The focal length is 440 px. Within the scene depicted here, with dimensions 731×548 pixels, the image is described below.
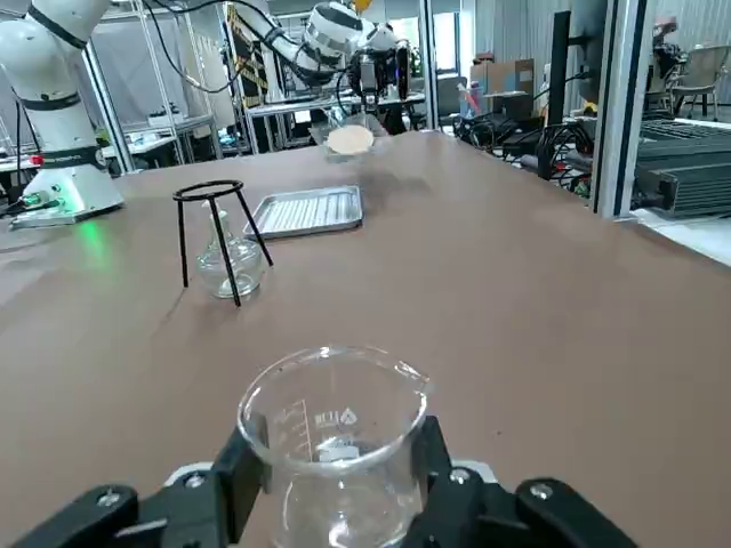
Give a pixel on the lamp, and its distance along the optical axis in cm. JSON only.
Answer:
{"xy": [213, 272], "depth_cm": 51.0}

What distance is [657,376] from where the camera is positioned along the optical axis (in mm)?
322

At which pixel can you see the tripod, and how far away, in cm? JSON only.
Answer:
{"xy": [224, 248], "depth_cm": 49.1}

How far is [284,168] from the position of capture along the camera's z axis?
1.313m

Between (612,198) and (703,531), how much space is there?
1.590 ft

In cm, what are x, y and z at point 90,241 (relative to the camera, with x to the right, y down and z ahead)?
(-52.4, -6.5, 83.3)

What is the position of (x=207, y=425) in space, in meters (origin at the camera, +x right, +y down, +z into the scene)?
(-0.119, 0.112, 0.328)

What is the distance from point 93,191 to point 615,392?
1095 millimetres

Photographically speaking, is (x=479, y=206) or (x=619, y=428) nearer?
(x=619, y=428)

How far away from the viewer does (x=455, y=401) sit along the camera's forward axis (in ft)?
1.057

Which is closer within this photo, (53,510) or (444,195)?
(53,510)

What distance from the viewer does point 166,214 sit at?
968 millimetres

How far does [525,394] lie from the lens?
32.0 cm

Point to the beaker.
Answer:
(343, 502)

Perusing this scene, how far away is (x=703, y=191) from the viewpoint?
60.7 cm

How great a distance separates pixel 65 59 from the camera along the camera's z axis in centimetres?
89.5

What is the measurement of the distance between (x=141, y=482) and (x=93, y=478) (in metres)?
0.037

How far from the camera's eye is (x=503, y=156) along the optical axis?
45.38 inches

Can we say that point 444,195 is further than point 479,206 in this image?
Yes

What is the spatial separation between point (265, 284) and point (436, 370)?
27.5 cm
